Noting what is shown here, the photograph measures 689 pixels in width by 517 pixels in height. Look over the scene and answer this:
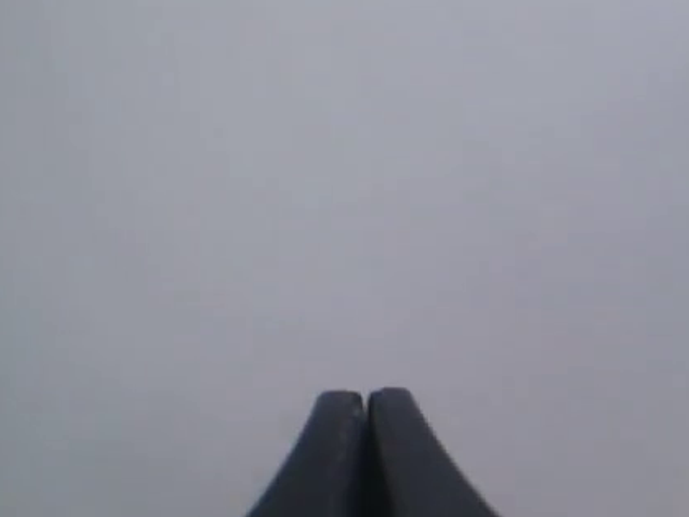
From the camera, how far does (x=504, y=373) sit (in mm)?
651

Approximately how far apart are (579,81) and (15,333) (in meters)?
0.489

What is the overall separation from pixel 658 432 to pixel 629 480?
0.045 meters

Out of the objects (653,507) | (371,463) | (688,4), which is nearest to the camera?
(371,463)

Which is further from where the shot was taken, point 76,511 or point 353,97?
point 76,511

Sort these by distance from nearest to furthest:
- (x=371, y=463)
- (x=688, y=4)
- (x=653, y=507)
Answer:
(x=371, y=463)
(x=688, y=4)
(x=653, y=507)

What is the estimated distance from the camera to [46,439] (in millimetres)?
673

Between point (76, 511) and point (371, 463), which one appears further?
point (76, 511)

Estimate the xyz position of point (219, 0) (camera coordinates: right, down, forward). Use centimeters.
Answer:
(-9.7, -19.8, 61.8)

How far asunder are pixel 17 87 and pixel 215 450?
32.8 centimetres

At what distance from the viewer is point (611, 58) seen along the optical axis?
612 millimetres

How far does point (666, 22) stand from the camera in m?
0.606

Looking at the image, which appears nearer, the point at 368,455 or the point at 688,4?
the point at 368,455

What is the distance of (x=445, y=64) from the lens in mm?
618

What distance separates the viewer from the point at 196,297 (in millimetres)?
651

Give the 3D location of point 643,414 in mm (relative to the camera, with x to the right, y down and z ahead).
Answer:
(238, 124, 650)

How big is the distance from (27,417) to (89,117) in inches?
9.80

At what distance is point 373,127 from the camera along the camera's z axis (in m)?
0.627

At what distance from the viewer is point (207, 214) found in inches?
25.29

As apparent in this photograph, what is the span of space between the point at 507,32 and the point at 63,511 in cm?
52.5

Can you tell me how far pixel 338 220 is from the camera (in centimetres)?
63.9

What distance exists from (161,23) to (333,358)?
29.6 cm

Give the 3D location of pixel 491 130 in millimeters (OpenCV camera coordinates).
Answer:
(114, -100, 624)
